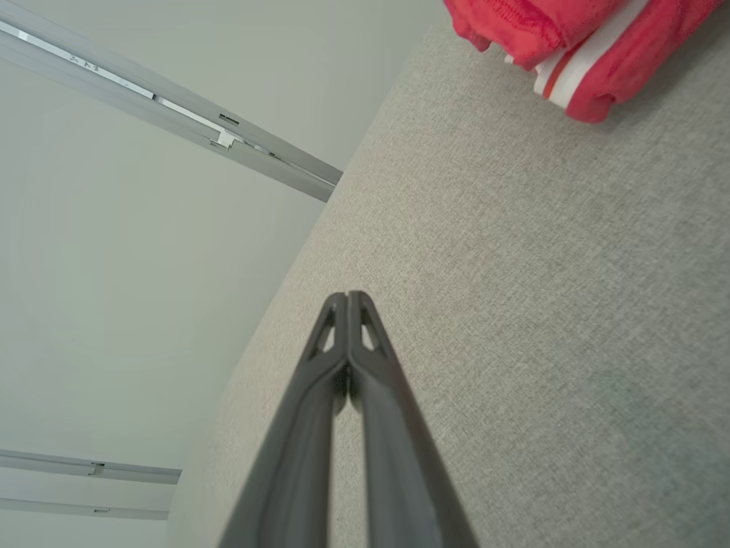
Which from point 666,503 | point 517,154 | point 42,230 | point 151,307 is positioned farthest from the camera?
point 151,307

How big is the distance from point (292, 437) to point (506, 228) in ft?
0.536

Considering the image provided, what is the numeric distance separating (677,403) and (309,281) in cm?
30.1

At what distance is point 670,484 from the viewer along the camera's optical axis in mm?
118

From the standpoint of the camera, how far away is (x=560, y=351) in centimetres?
15.5

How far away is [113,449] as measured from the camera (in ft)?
3.155

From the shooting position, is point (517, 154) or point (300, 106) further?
point (300, 106)

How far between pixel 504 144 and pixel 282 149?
22.05 inches

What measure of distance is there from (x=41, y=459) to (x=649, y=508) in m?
1.279

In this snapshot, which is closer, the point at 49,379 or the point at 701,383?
the point at 701,383

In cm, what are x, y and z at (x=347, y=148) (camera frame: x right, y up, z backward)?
(-3.4, 24.6, -73.4)

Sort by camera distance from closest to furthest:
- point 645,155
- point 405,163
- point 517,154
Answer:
point 645,155 → point 517,154 → point 405,163

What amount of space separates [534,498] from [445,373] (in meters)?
0.065

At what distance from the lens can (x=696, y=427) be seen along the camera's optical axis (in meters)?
0.117

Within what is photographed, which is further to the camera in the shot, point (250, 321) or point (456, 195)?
point (250, 321)

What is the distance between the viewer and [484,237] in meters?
0.204

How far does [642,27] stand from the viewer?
13.7 cm

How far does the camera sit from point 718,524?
0.108 metres

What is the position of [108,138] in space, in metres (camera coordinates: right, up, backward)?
(-0.428, 0.227, -0.586)

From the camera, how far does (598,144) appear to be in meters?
0.169

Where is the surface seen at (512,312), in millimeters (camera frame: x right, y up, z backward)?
(67, -17, -176)

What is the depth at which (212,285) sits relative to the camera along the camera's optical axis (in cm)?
79.8

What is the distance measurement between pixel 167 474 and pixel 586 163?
130.0 cm
